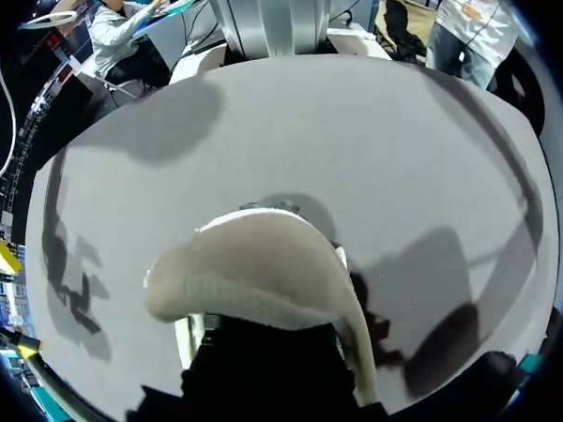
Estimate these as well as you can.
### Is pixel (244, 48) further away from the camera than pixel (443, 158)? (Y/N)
Y.

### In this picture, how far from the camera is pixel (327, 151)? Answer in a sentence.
Pixel (327, 151) sits 16.5 cm from the camera.

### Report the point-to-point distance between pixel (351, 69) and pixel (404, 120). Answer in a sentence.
Pixel (404, 120) lies at a distance from pixel (351, 69) of about 9.4 cm.

